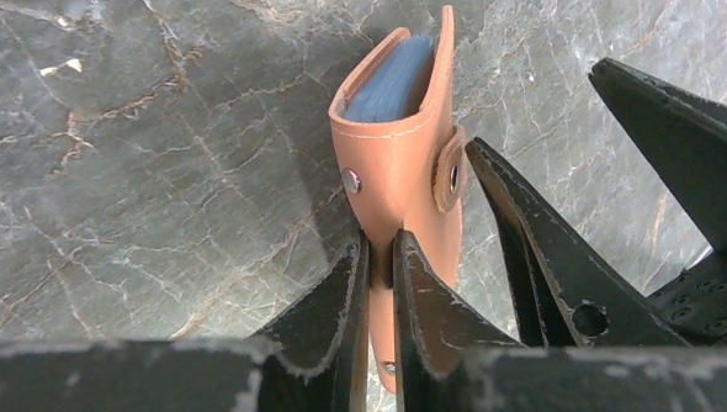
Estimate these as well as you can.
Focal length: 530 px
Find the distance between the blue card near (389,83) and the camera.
Maybe 14.3 cm.
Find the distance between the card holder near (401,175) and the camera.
Maybe 12.6 cm.
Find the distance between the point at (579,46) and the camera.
Maybe 25.9 cm.
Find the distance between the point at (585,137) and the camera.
Maybe 28.3 cm.
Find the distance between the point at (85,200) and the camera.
Maybe 14.1 cm.
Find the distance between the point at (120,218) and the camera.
Maybe 14.8 cm.
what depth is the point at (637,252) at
That's 36.3 cm.
